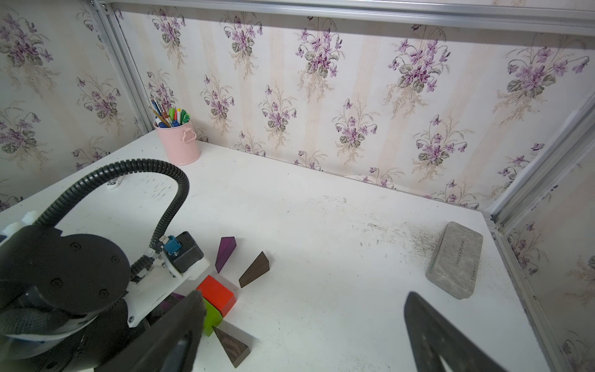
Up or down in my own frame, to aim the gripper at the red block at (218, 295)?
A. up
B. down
B
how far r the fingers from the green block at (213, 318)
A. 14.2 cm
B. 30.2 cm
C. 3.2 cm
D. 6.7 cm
B
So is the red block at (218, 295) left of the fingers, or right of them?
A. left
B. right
A
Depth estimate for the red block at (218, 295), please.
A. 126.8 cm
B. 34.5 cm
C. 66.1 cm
B
